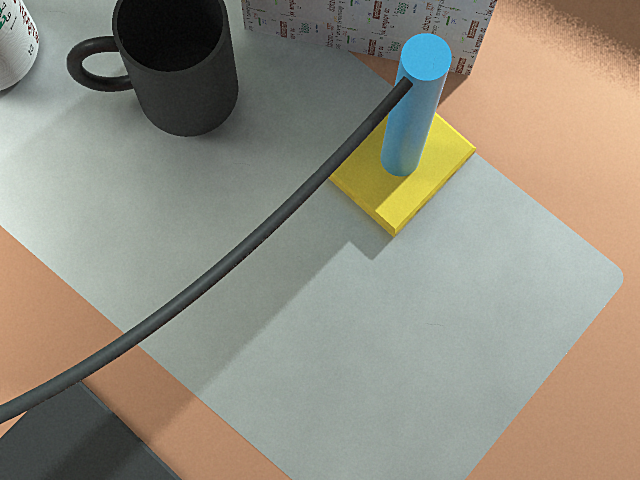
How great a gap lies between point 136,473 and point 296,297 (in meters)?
0.154

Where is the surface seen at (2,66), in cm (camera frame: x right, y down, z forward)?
(-21.0, -11.5, 79.3)

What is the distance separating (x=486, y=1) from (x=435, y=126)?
0.380 feet

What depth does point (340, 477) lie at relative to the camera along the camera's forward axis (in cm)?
77.4

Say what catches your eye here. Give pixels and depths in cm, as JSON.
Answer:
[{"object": "mug", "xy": [169, 49], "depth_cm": 83.5}]

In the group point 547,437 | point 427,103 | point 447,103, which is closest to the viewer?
point 427,103

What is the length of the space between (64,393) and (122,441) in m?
0.049

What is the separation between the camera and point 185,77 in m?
0.718

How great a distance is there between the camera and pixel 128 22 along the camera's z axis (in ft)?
2.466

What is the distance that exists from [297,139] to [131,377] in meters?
0.196

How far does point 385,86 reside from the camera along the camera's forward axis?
0.835 metres

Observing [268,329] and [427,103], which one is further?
[268,329]

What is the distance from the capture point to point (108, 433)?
0.763 m

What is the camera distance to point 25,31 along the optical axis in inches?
31.33

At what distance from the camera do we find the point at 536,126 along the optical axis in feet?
2.722

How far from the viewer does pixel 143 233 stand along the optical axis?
31.84 inches

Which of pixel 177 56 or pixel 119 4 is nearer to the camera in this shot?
pixel 119 4

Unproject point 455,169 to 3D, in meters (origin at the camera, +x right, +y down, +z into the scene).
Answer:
(0.091, -0.047, 0.808)
